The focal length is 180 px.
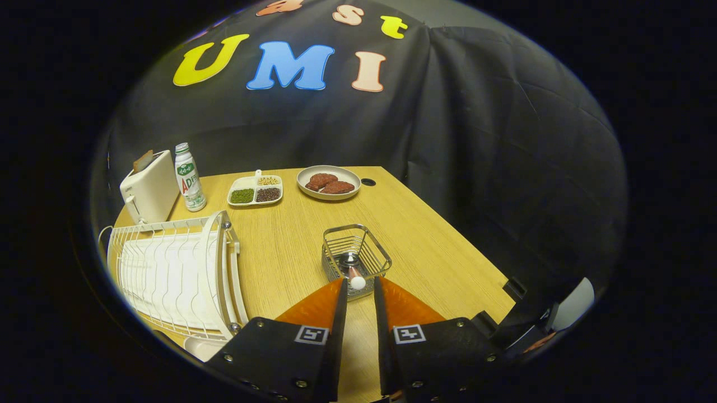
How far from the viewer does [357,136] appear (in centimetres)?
84.7

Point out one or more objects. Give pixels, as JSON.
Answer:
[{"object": "toaster", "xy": [150, 190]}, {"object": "wire basket", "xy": [335, 254]}, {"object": "spoon", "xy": [356, 278]}, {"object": "bottle", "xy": [189, 178]}]

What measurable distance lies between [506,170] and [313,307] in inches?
35.54

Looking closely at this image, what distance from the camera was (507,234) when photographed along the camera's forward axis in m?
0.66

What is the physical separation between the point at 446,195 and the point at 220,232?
97.7 centimetres

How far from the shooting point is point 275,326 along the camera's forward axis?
0.06m

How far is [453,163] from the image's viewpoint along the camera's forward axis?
0.85 meters

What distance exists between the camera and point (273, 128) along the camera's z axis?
2.058ft

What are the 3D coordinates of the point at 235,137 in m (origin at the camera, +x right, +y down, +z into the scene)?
(-0.509, -0.329, 0.550)

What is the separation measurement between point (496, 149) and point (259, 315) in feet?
3.34

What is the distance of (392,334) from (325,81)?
0.92 metres

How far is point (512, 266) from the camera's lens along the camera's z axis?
2.039 ft

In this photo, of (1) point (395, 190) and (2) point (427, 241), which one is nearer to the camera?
(2) point (427, 241)

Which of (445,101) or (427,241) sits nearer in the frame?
(427,241)

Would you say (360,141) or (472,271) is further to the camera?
(360,141)

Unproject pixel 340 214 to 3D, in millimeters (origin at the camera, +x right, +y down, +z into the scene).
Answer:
(-54, 14, 441)

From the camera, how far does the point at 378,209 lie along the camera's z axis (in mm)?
487

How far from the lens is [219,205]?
0.37m
